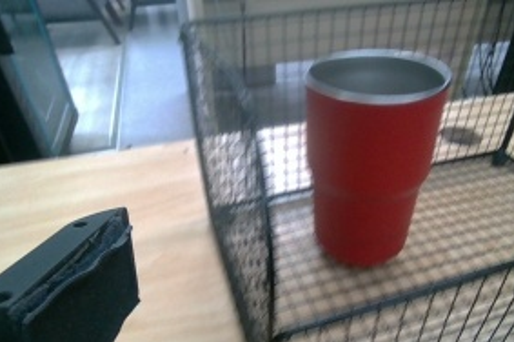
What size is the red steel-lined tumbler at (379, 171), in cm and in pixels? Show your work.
Real size ≈ 14.9 cm
Edges: (379, 50), (379, 262)
Apparent size = 262 - 50 = 212 px
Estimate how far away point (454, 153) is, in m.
0.438
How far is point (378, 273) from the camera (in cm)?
30.1
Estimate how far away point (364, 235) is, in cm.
27.1
